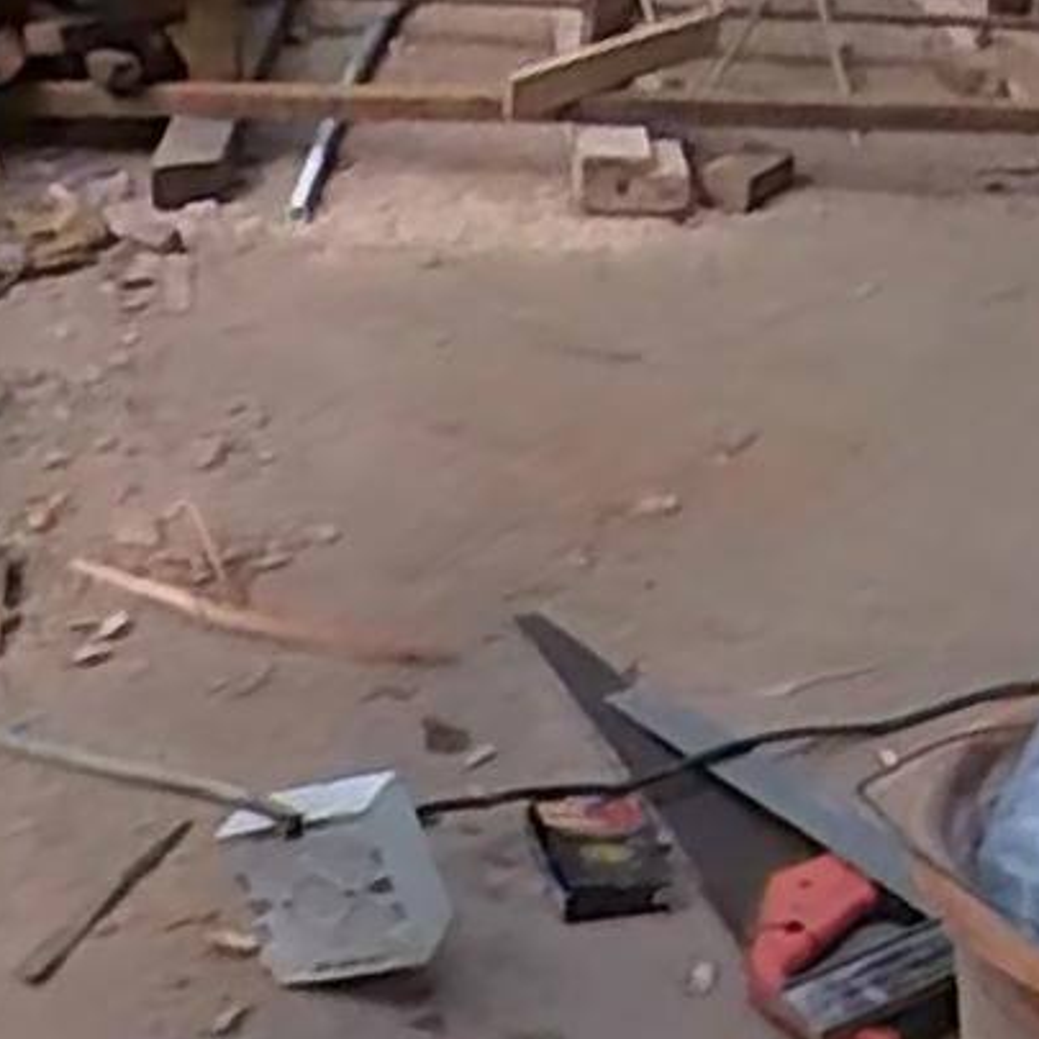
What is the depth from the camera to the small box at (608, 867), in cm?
109.4
